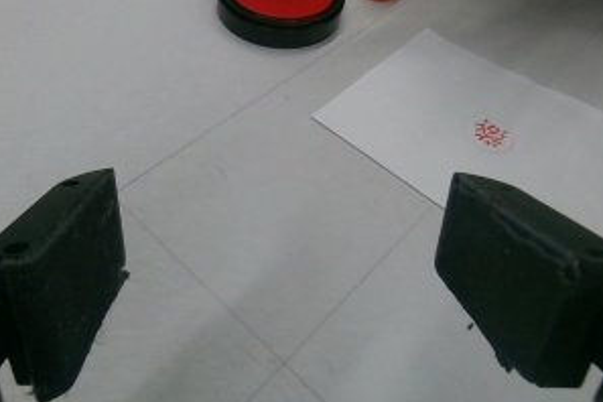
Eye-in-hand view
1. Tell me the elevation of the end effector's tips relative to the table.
54 millimetres.
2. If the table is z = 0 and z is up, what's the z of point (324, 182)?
0 millimetres.
